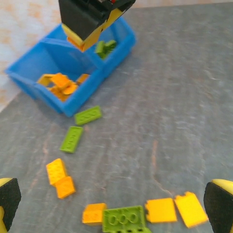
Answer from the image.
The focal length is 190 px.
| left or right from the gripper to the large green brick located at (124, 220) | right |
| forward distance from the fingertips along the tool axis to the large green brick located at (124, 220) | 0.125 m |
